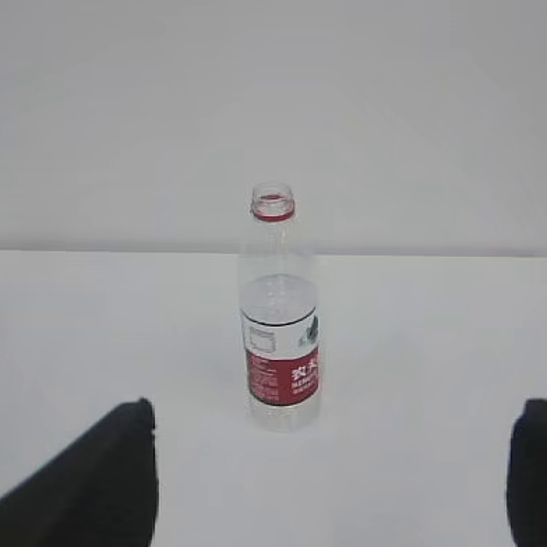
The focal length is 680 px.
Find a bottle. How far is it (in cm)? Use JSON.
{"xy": [279, 295], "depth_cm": 51.1}
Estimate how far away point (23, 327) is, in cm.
70.5
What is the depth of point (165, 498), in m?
0.540
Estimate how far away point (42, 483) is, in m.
0.087
